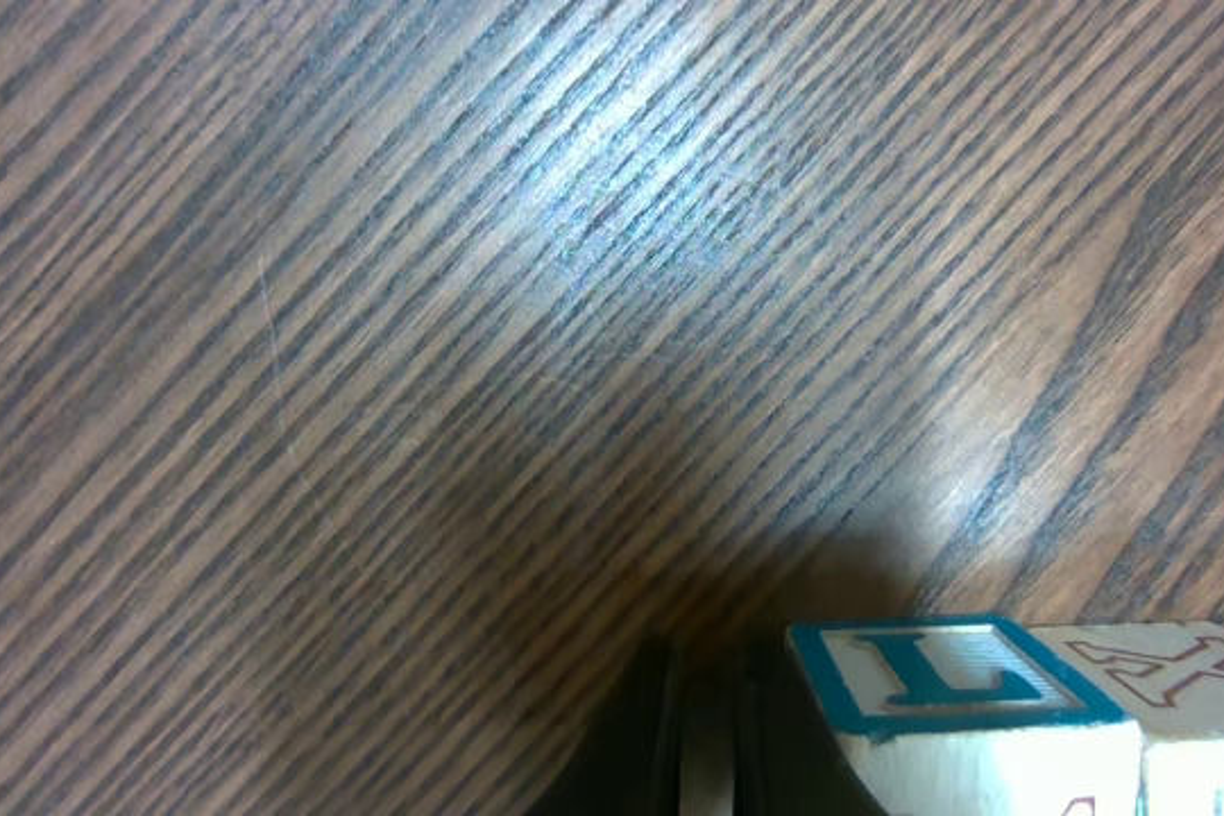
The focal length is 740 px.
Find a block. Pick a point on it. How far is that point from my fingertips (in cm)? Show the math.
Where the fingertips would meet: pixel (690, 670), depth ≈ 9.5 cm
Block: pixel (980, 733), depth ≈ 6.9 cm
Forward = object depth - fingertip depth = 6.9 - 9.5 = -2.6 cm
Right of the fingertips ≈ 2.8 cm
Down from the fingertips ≈ -0.3 cm
Distance = sqrt(forward^2 + right^2 + down^2) = sqrt((-2.6)^2 + 2.8^2 + (-0.3)^2) = 3.8 cm
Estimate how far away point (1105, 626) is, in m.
0.098
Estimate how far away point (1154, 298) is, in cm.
9.6
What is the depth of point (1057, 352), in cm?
9.6
